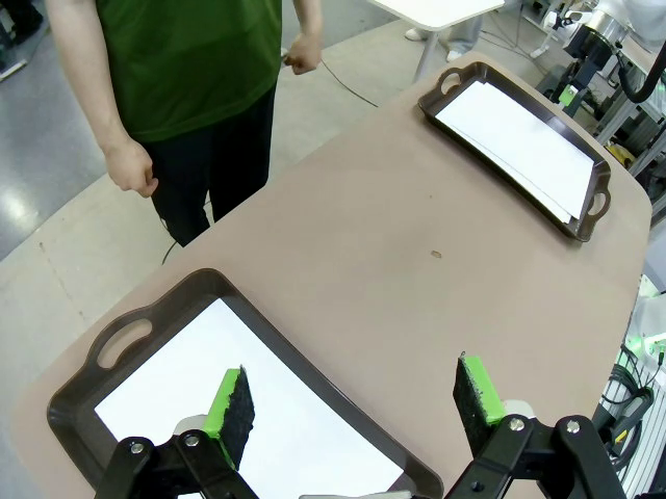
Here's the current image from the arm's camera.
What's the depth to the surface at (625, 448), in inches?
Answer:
21.2 in
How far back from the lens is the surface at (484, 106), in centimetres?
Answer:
67.8 cm
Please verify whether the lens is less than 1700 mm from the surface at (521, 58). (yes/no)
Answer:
no
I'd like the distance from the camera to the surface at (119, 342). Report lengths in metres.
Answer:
0.389 m
